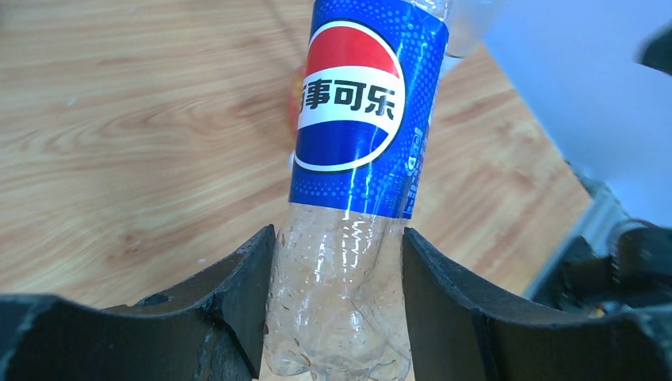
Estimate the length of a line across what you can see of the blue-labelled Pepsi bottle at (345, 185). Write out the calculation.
Physical size ~ 4.6 cm
Edges: (292, 179), (416, 193)
Apparent size = sqrt((416 - 292)**2 + (193 - 179)**2) = 125 px
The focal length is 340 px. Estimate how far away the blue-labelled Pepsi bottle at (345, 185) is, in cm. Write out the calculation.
Depth = focal length * physical size / apparent size = 340 * 4.6 / 125 = 12.5 cm
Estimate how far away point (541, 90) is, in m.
0.709
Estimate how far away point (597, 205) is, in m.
0.645
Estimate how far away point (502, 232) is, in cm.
48.3
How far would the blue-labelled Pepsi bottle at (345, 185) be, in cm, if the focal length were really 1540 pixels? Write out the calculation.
Depth = focal length * physical size / apparent size = 1540 * 4.6 / 125 = 56.7 cm
